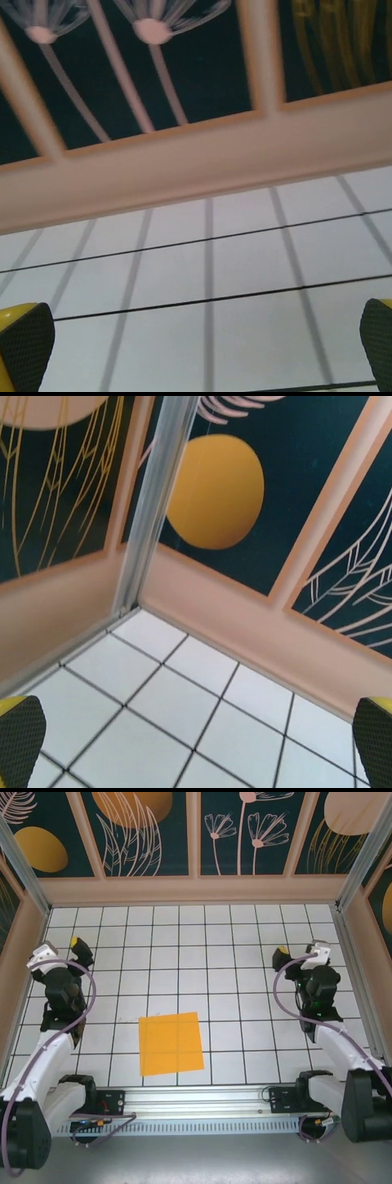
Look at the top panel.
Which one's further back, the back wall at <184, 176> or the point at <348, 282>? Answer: back wall at <184, 176>
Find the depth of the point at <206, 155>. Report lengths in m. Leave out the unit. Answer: 0.521
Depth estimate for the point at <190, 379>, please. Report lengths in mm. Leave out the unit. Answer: 286
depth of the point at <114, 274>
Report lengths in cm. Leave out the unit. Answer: 42.2
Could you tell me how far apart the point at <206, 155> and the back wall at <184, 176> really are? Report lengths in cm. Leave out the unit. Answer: 5.3
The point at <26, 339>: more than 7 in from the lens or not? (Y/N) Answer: N.
